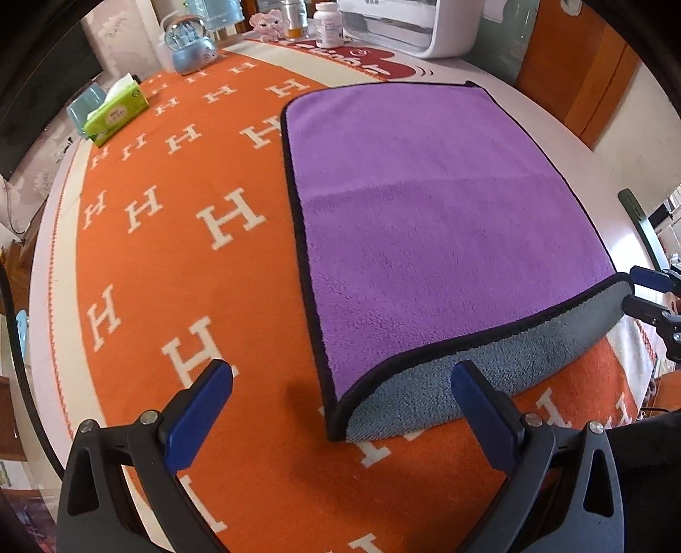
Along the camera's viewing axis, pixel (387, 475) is 11.8 centimeters out.
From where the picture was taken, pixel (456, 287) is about 15.1 centimeters away.
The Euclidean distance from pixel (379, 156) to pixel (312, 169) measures 5.6 centimeters.
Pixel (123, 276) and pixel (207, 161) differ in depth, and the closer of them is pixel (123, 276).
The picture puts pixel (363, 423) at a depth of 11.4 centimeters.
